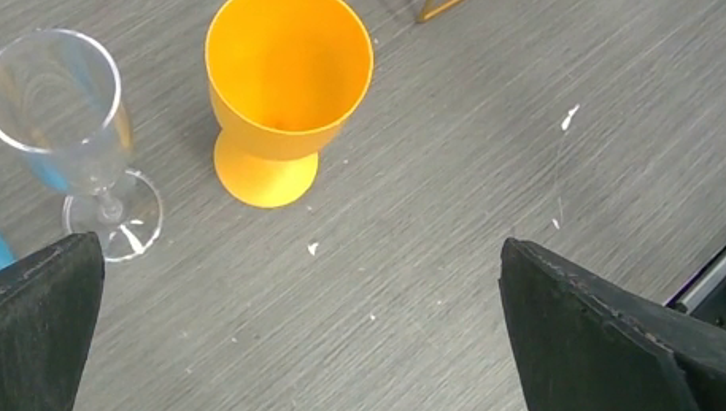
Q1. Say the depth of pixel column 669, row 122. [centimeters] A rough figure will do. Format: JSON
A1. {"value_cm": 57}

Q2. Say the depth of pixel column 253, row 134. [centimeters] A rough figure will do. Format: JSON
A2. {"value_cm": 33}

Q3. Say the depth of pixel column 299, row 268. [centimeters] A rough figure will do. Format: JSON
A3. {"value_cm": 47}

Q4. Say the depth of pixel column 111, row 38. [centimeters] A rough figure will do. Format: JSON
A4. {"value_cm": 48}

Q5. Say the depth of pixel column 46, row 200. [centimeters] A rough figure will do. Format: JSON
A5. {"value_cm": 45}

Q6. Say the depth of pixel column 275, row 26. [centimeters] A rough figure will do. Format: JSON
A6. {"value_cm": 37}

